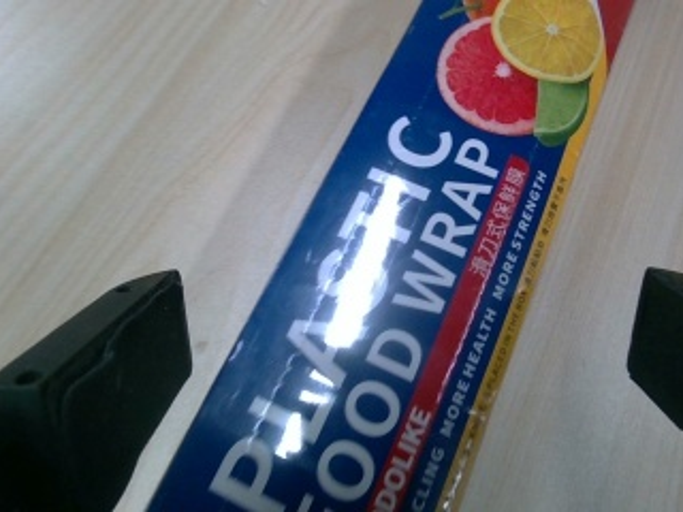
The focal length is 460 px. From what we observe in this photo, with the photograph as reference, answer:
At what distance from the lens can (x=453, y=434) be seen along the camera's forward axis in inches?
3.33

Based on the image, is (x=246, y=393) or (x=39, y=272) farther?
(x=39, y=272)

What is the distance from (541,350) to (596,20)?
95 mm

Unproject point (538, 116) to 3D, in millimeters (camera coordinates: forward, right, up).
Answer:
(105, 46, 32)

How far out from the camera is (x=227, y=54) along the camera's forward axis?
171 millimetres

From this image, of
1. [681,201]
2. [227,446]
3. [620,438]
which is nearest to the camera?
[227,446]

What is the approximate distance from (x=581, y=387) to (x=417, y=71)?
0.107 m

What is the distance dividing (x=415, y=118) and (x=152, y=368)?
0.074 m

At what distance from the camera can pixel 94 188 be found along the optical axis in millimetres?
154

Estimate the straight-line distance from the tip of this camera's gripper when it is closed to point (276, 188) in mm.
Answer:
65

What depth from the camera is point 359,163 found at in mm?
101

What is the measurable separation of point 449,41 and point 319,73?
7.0 cm

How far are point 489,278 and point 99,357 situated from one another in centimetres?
7.0

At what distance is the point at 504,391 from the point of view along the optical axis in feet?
0.460

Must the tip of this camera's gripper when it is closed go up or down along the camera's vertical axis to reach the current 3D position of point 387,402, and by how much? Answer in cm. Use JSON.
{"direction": "down", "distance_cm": 2.0}

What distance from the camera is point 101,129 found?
6.32 inches

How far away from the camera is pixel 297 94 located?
167 mm

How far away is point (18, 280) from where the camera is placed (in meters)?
0.145

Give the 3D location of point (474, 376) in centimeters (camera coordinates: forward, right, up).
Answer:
(8.8, 2.6, -2.3)

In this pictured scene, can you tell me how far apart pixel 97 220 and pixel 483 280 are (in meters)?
0.123

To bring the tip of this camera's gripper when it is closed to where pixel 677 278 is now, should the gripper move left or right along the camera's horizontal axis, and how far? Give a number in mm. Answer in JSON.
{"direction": "right", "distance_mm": 45}

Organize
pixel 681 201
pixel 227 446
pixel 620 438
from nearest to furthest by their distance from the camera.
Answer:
pixel 227 446 < pixel 620 438 < pixel 681 201

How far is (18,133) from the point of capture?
0.521 feet

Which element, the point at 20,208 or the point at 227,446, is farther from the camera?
the point at 20,208

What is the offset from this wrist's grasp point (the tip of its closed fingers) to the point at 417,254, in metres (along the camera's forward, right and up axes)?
(-0.019, 0.001, 0.008)

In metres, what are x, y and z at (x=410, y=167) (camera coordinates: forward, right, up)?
(0.100, 0.015, 0.019)

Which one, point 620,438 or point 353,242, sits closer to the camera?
point 353,242
